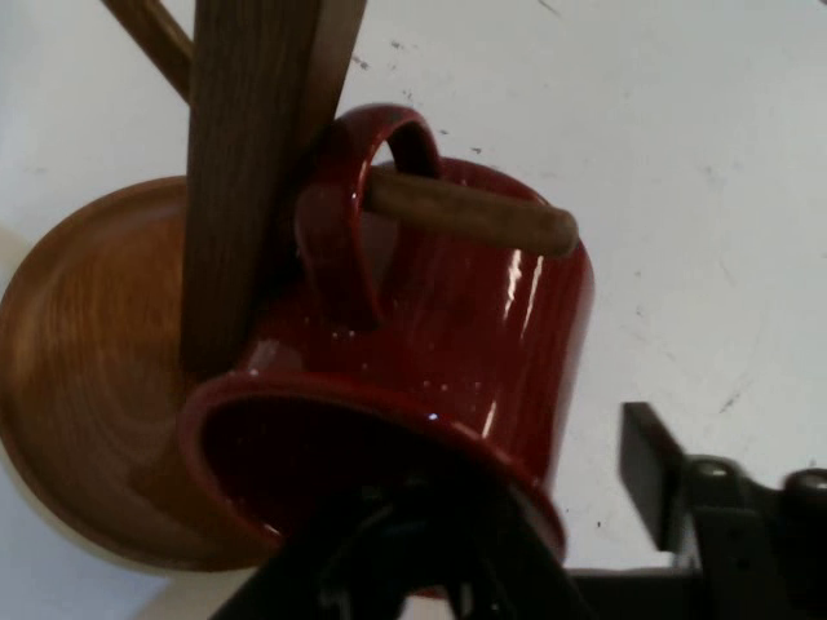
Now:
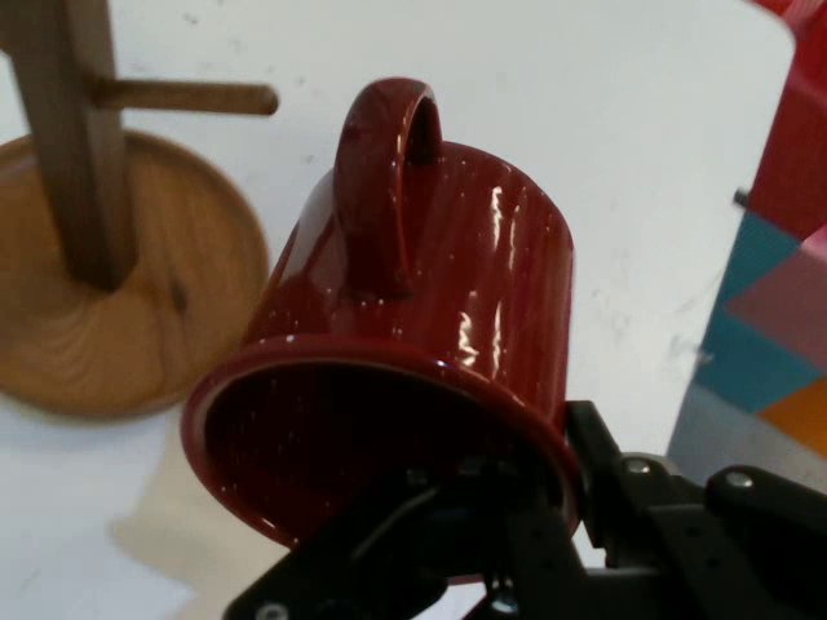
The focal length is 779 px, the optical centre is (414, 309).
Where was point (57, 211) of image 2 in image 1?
[186, 298]
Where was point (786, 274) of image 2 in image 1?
out of view
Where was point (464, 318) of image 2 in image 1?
moved
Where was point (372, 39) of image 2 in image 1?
[557, 115]
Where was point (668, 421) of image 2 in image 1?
out of view
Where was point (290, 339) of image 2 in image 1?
moved
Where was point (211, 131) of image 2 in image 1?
hidden
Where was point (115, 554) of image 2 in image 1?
out of view
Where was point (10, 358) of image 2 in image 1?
[88, 470]
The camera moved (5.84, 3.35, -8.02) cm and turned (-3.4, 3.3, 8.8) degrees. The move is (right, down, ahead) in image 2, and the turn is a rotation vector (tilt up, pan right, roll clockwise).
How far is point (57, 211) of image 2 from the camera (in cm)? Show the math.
In image 1: (186, 298)
Lens distortion: small
With the camera's turn undone = (186, 298) rotated by (3.4, -3.3, -8.8) degrees = (134, 290)
Shift in y = 290 - 211 = 79 px
Pixels from centre = 290 - 309 = -19 px
Depth = (focal length * move down - pixels from centre * move ahead) / shift = (779 * 3.35 - (-19) * (-8.02)) / 79 = (2609.65 - 152.38) / 79 = 2457.27 / 79 = 31.1 cm
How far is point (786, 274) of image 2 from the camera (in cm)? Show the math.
In image 1: out of view, so can't triangulate
Estimated depth ~ 90.1 cm
